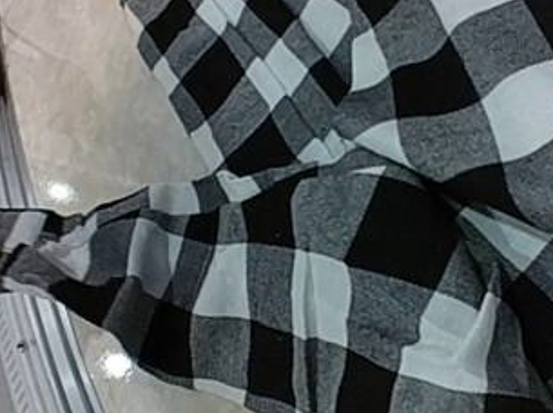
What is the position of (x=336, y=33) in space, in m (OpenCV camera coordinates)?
(0.030, -0.092, 0.319)

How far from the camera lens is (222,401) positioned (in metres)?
0.336

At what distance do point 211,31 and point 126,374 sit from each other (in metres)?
0.231

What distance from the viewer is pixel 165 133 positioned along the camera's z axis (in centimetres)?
41.4

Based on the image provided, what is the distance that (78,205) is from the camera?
47.9cm

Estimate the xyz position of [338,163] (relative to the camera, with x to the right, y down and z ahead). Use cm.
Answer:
(2.8, -1.9, 27.8)

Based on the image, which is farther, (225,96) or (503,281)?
(225,96)

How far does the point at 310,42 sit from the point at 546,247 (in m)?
0.169

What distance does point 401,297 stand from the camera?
0.230 meters

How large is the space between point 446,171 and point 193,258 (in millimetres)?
166

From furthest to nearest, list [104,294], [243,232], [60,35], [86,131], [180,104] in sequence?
[60,35] > [86,131] > [180,104] > [104,294] > [243,232]

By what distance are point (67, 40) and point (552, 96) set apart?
477 mm

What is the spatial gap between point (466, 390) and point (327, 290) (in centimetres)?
8.4

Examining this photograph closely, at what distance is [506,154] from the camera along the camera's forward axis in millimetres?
219

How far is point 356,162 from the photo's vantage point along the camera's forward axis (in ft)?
0.874

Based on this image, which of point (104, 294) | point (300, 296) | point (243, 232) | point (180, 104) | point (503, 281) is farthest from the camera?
point (180, 104)

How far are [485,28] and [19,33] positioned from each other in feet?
1.944

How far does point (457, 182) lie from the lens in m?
0.231

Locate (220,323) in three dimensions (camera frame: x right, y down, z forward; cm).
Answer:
(-3.1, 6.2, 32.6)

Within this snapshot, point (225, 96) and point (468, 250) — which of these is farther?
point (225, 96)

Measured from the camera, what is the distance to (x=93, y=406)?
42.4 centimetres

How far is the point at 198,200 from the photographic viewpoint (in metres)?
0.350
